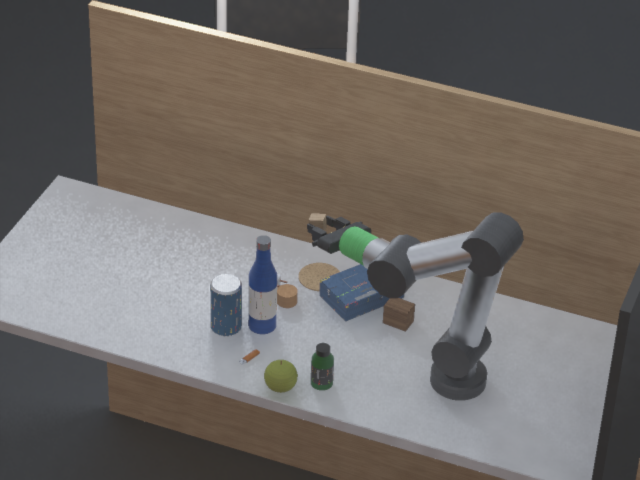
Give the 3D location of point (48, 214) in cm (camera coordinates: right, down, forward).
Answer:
(-61.5, -5.8, 435.2)

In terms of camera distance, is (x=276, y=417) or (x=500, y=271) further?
(x=276, y=417)

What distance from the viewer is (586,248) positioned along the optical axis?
14.069ft

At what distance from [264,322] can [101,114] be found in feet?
2.766

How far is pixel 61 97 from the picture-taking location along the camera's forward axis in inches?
251.21

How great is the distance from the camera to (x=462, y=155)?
14.000ft

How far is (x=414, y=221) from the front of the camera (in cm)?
442.8

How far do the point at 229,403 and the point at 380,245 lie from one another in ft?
4.510

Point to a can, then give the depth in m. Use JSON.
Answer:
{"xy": [226, 305], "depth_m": 3.984}

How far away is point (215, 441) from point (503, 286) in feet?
3.506

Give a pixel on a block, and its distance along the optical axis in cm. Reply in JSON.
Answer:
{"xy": [398, 313], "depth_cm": 405.0}

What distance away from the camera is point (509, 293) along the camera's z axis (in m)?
4.447

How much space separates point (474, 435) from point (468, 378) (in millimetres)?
132

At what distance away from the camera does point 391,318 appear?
4.068 m

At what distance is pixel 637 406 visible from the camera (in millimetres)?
3964

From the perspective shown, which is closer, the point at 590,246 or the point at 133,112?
the point at 590,246

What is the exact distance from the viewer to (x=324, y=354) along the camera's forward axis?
12.696ft

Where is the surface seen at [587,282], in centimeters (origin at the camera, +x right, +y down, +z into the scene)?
(60.5, 9.6, 434.3)

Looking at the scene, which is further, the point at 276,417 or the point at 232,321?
the point at 276,417
